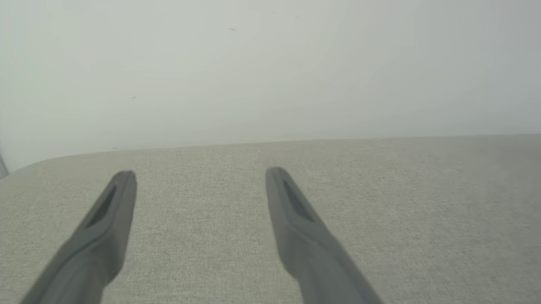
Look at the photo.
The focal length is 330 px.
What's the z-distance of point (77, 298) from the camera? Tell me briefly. The camera sees point (77, 298) at a depth of 62 mm.
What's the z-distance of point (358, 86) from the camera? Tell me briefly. The camera sees point (358, 86) at a depth of 681 mm.
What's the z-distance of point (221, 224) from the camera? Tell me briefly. The camera sees point (221, 224) at a depth of 326 mm.
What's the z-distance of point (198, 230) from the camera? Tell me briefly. The camera sees point (198, 230) at a depth of 315 mm.
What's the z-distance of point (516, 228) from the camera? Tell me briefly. The camera sees point (516, 228) at a depth of 325 mm.
